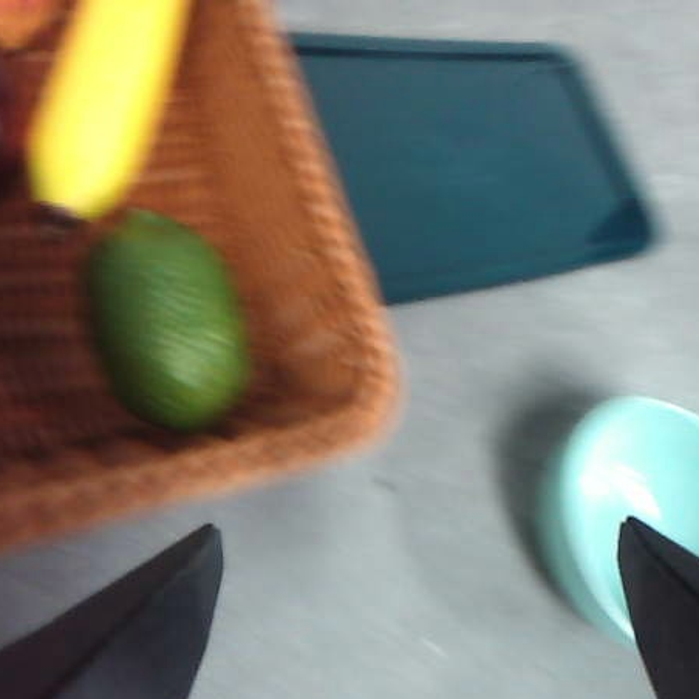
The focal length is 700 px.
[INFO] the yellow banana near (99, 96) up/down offset (gripper frame): up: 75 mm
[INFO] finger-to-wicker basket near (320, 296) gap: 187 mm
[INFO] remaining stroke from the fingertips to the avocado near (167, 320): 136 mm
[INFO] the avocado near (167, 320) left/right from fingers: left: 92 mm
